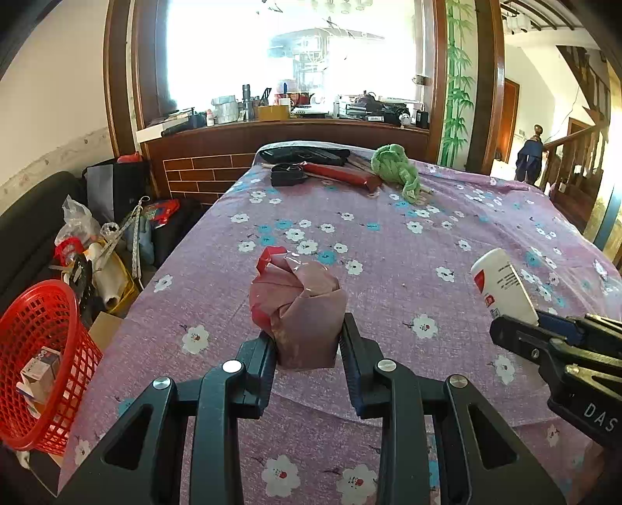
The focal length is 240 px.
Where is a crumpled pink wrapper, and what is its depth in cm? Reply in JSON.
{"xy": [299, 310], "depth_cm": 9.1}
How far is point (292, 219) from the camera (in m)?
0.317
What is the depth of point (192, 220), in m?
0.867
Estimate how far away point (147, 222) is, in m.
0.760
